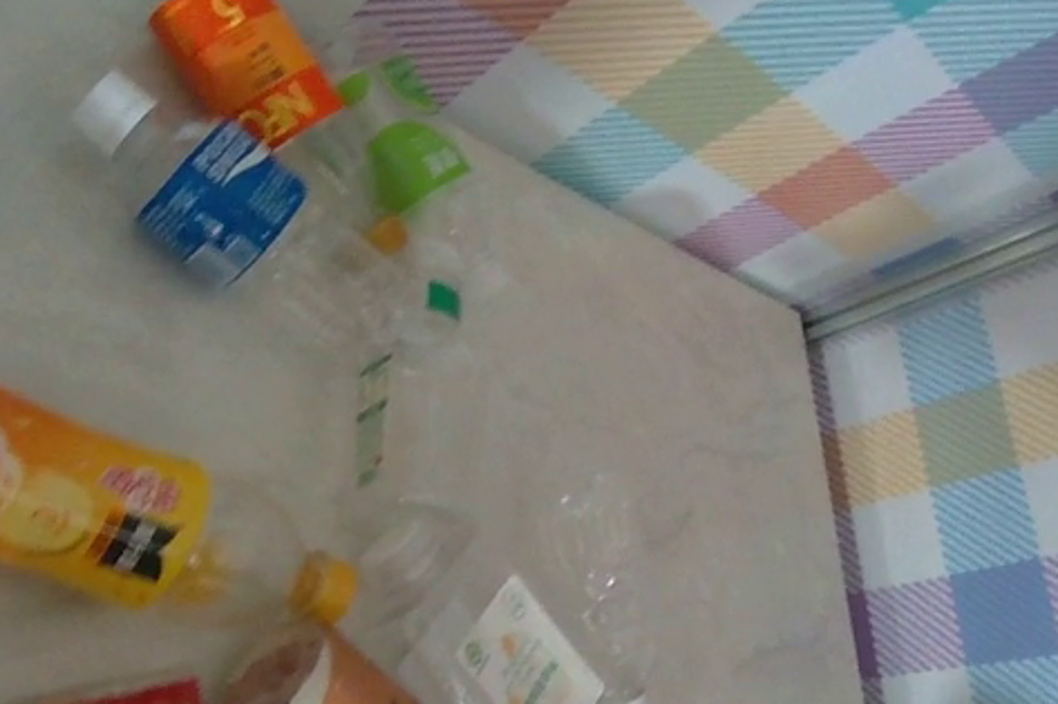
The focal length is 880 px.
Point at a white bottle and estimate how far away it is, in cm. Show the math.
Pixel: (209, 188)
Opposite edges: (190, 271), (281, 163)
Size in the image = sqrt((281 - 190)^2 + (271 - 163)^2) = 141 px
Real size: about 6.4 cm
Distance from the camera = focal length * real size / size in the image = 880 * 6.4 / 141 = 39.9 cm
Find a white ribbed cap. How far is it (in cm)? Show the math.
Pixel: (115, 108)
Opposite edges: (88, 137), (135, 83)
Size in the image = sqrt((135 - 88)^2 + (137 - 83)^2) = 72 px
Real size: about 3.1 cm
Distance from the camera = focal length * real size / size in the image = 880 * 3.1 / 72 = 37.9 cm
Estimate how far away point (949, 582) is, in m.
0.851
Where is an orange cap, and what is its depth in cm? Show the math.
Pixel: (323, 591)
Opposite edges: (312, 618), (338, 559)
Size in the image = sqrt((338 - 312)^2 + (618 - 559)^2) = 64 px
Real size: about 2.8 cm
Distance from the camera = focal length * real size / size in the image = 880 * 2.8 / 64 = 38.5 cm
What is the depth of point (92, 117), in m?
0.367
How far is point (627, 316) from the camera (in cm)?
68.8
